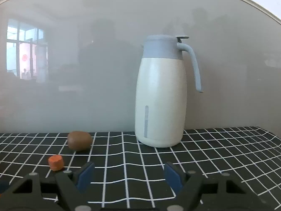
What would you say the width of the kiwi at pixel (x=79, y=140) is?
[A] 1.6 inches [B] 2.4 inches
B
Can you tell how far the orange chunk at pixel (x=55, y=163) is from the camera?
[A] 10.9 inches [B] 7.1 inches
A
